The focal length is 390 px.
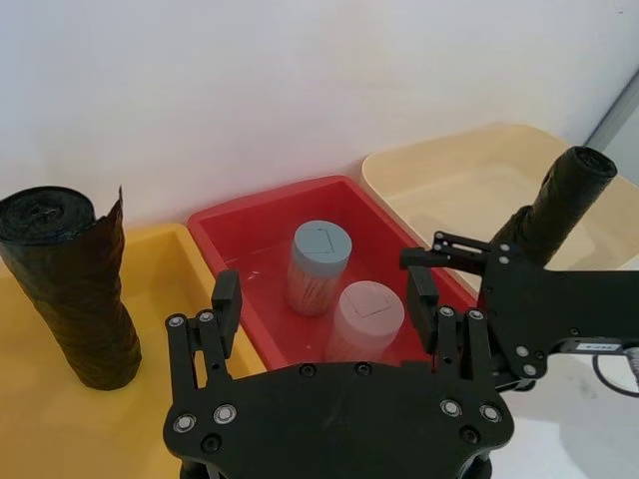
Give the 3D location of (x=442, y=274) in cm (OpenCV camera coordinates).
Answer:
(11.3, 3.1, 35.6)

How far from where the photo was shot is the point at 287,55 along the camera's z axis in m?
0.318

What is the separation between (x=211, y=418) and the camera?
111 millimetres

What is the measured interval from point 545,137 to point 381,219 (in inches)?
15.23

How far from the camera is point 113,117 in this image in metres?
0.271

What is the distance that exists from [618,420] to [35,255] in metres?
0.493

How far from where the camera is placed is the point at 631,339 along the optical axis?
0.194m

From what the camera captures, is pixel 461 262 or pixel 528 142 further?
pixel 528 142

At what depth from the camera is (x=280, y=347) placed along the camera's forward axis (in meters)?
0.355

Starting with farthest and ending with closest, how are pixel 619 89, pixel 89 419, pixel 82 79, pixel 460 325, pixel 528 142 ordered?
pixel 619 89 → pixel 528 142 → pixel 89 419 → pixel 82 79 → pixel 460 325

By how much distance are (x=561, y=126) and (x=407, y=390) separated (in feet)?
2.625

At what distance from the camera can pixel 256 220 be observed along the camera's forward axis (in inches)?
15.53

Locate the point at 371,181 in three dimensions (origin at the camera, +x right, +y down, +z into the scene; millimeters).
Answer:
(67, -75, 492)

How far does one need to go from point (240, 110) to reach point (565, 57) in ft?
1.713

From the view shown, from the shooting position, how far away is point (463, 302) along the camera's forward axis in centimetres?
34.0

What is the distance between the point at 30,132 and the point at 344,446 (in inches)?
10.51

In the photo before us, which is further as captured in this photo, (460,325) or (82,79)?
(82,79)

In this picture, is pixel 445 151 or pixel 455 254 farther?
pixel 445 151

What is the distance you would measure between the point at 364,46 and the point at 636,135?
745 millimetres

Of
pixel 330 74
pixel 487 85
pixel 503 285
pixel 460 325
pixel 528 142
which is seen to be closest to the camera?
pixel 460 325

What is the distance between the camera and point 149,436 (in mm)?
279

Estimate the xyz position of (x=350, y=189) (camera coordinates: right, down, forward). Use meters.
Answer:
(0.035, -0.056, 0.424)

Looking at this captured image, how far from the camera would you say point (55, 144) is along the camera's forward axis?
10.23 inches
